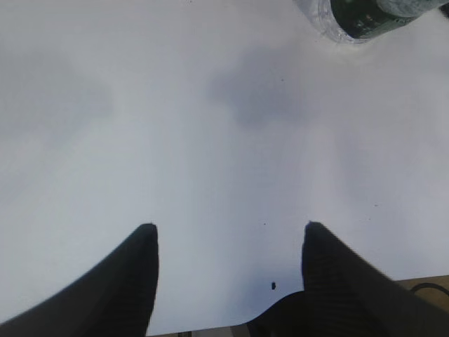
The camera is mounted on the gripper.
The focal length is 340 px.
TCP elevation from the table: 16cm
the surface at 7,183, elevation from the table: 0cm
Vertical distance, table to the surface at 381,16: 6cm
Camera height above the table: 28cm
